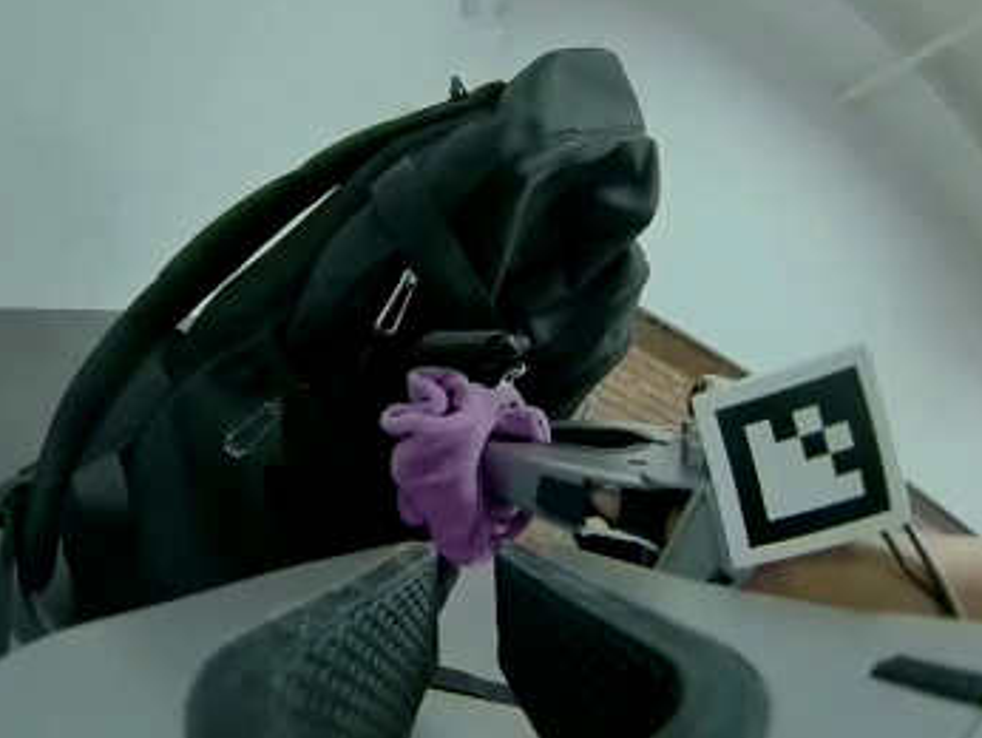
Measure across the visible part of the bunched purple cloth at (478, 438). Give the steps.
Physical span ≈ 8.5 cm
Endpoints: (400, 517), (521, 396)
Span in pixels = √((521 − 400)² + (517 − 396)²) = 171 px
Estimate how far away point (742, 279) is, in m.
1.740
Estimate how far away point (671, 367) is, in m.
1.859
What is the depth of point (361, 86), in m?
1.094
